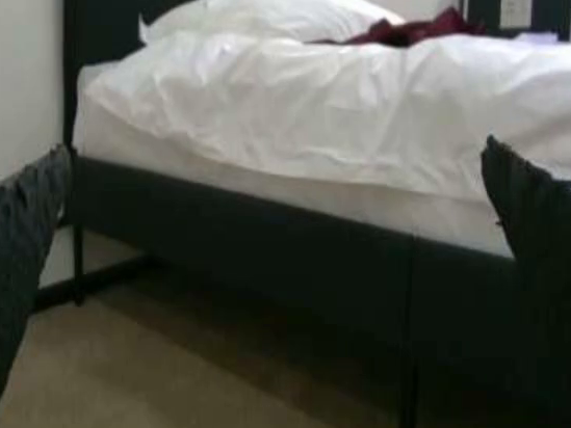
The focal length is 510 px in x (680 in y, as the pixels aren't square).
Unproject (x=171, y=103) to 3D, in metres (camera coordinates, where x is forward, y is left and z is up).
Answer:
(1.077, 0.250, 0.181)

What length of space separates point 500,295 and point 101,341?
904mm

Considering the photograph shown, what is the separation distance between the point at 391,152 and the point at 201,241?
1.525 feet

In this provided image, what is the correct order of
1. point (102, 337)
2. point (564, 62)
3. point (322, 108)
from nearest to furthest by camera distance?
point (564, 62) < point (322, 108) < point (102, 337)

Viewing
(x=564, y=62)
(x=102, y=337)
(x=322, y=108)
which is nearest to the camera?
(x=564, y=62)

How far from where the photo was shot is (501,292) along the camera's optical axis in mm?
747

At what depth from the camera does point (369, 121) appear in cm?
81.8

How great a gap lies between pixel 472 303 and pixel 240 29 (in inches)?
30.61

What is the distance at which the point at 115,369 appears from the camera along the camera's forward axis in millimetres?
1127

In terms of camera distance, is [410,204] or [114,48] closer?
[410,204]

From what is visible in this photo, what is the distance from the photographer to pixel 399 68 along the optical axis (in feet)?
2.66

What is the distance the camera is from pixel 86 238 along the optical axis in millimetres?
1435

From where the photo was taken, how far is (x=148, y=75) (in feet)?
3.73

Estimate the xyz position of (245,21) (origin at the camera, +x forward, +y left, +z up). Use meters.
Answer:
(1.288, 0.104, 0.375)

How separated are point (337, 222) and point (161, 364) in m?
0.53

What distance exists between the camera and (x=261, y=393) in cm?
107.8

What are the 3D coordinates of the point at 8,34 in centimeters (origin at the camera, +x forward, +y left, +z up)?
(117.9, 68.8, 33.4)

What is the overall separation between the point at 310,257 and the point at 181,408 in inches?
13.97

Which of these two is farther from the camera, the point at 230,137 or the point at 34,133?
the point at 34,133

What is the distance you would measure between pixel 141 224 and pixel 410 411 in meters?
0.68

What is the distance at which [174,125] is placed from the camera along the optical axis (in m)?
1.07

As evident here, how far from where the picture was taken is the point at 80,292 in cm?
142.4

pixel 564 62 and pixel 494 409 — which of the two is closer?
pixel 564 62
